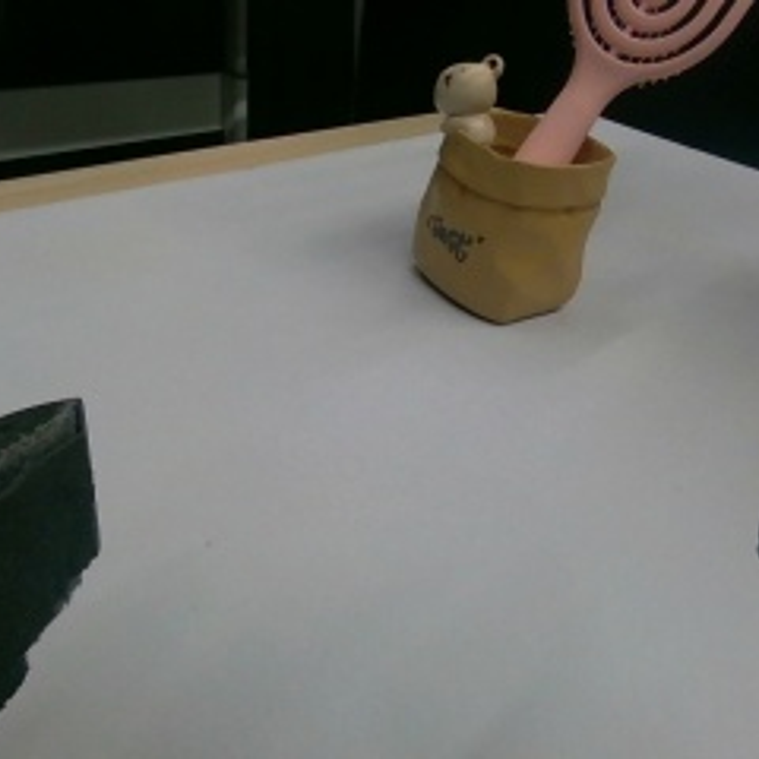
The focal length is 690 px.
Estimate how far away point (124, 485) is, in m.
0.220
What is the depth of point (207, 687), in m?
0.170
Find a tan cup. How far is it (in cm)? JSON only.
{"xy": [507, 213], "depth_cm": 29.3}
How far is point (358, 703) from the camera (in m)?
0.171
